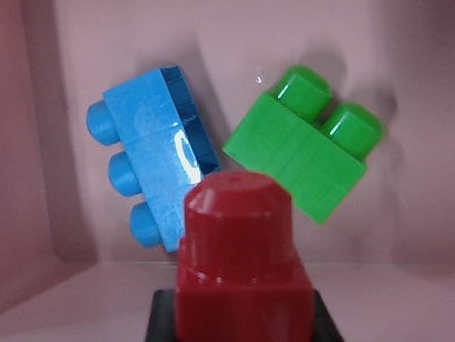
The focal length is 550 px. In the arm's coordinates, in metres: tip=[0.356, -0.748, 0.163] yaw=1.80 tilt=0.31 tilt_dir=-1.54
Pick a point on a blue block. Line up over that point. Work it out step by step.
Blue block: pixel (147, 113)
Going straight down, the gripper lands at: (236, 322)
Offset right in the picture ≈ -0.077 m
Offset up in the picture ≈ 0.057 m
Picture right, in the arm's axes = (cos(yaw), sin(yaw)) = (cos(1.80), sin(1.80)) = (-0.227, 0.974)
Picture up, in the arm's axes = (-sin(yaw), cos(yaw)) = (-0.974, -0.227)
Move = offset right × picture right + offset up × picture up = -0.077 × (-0.227, 0.974) + 0.057 × (-0.974, -0.227) = (-0.038, -0.088) m
Target = tip + move = (0.356, -0.748) + (-0.038, -0.088) = (0.318, -0.836) m
Length of the move = √((-0.038)² + (-0.088)²) = 0.096 m
Lined up before the move (within 0.02 m)? 0.096 ≥ 0.02, so no
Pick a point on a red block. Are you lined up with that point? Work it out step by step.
Red block: pixel (244, 295)
Going straight down, the gripper lands at: (236, 322)
Offset right in the picture ≈ 0.012 m
Offset up in the picture ≈ 0.023 m
Picture right, in the arm's axes = (cos(yaw), sin(yaw)) = (cos(1.80), sin(1.80)) = (-0.227, 0.974)
Picture up, in the arm's axes = (-sin(yaw), cos(yaw)) = (-0.974, -0.227)
Move = offset right × picture right + offset up × picture up = 0.012 × (-0.227, 0.974) + 0.023 × (-0.974, -0.227) = (-0.025, 0.006) m
Target = tip + move = (0.356, -0.748) + (-0.025, 0.006) = (0.331, -0.742) m
Length of the move = √((-0.025)² + 0.006²) = 0.026 m
Lined up (within 0.02 m)? 0.026 ≥ 0.02, so no
